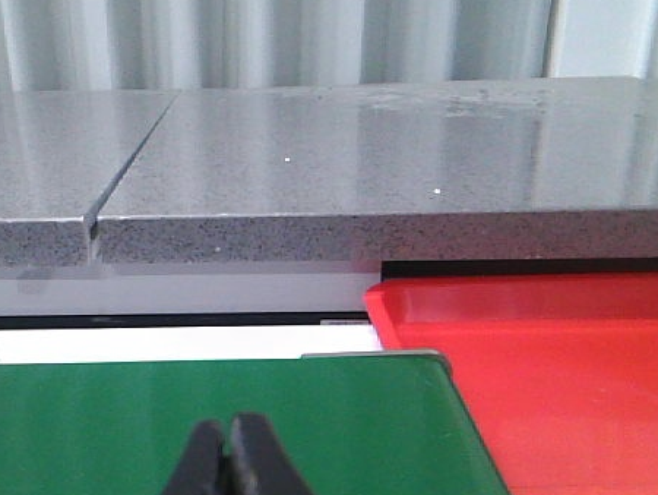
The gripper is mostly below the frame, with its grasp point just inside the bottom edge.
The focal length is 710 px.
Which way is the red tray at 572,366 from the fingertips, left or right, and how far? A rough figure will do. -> Close to 23 centimetres right.
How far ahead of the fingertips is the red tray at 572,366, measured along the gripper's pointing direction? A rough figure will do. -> The red tray at 572,366 is 33 centimetres ahead.
